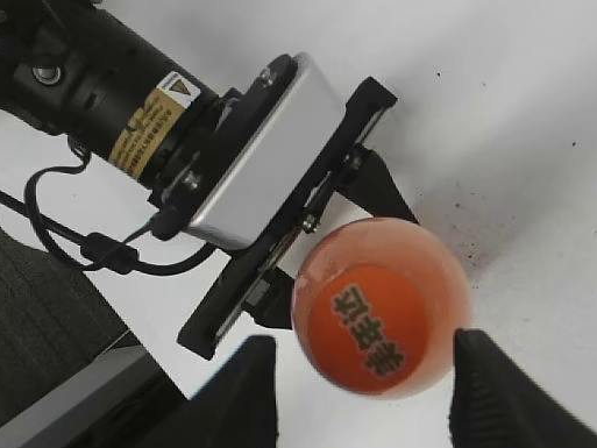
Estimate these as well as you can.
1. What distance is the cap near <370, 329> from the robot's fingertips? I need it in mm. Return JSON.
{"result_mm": 14}
